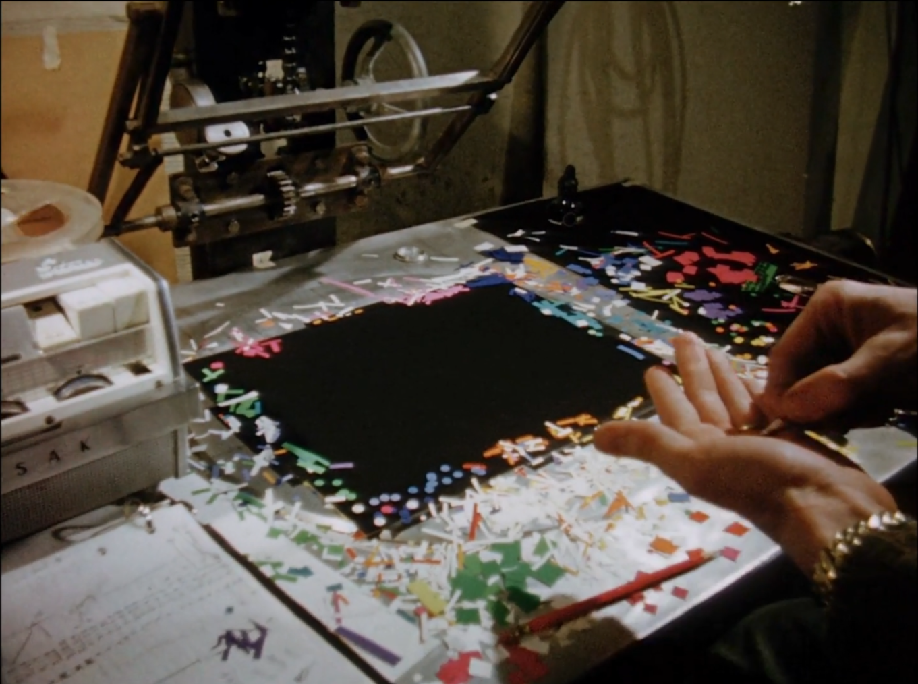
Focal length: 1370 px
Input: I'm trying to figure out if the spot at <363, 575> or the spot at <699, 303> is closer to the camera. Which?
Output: spot at <363, 575>
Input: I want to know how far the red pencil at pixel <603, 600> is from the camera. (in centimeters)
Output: 88.1
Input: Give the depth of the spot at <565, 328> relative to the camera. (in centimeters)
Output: 121.0
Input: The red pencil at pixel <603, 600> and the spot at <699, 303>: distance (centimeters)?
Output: 45.9
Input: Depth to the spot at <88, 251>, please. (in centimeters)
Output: 80.8
